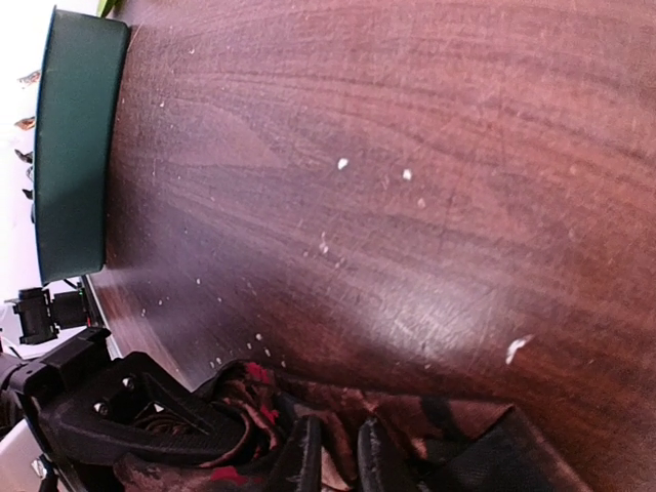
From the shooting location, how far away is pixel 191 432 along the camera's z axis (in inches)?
4.85

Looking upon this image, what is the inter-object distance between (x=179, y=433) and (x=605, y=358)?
147 mm

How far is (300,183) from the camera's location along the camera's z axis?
11.1 cm

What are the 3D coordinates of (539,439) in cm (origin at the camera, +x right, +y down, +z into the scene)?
(4.8, 4.5, 6.2)

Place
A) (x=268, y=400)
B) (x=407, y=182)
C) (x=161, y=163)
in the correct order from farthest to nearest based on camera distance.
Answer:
(x=161, y=163), (x=268, y=400), (x=407, y=182)

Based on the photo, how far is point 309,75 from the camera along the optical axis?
10.3 cm

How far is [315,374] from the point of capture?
114 mm

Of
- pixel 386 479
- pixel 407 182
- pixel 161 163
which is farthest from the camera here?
pixel 161 163

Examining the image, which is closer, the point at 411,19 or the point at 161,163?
the point at 411,19

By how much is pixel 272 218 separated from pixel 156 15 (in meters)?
0.22

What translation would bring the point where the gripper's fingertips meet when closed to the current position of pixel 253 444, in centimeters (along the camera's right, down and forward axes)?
(-3.2, 2.2, 2.3)

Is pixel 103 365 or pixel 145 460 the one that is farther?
pixel 103 365

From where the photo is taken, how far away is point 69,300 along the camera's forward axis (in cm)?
44.8

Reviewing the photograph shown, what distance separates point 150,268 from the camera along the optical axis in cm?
22.5

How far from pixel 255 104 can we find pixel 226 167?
0.103ft

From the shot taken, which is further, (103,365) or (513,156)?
(103,365)

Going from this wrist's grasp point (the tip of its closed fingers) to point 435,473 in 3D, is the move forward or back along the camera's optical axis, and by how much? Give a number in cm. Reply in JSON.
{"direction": "back", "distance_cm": 1.8}

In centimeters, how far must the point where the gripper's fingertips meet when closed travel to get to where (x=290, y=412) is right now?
2.2

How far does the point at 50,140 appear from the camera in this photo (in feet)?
0.80

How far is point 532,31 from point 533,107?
18 millimetres

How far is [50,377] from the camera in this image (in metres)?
0.11

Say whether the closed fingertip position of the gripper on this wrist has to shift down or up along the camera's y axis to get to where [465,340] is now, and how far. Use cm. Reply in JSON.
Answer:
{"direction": "up", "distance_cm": 3.1}

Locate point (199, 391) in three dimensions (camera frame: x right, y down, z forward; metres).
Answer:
(-0.061, 0.067, 0.141)

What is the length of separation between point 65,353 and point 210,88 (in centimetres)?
14.3

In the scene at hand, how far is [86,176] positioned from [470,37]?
36.3 centimetres

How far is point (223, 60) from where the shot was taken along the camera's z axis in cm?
13.8

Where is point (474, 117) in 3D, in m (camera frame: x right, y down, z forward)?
(0.032, -0.029, 0.071)
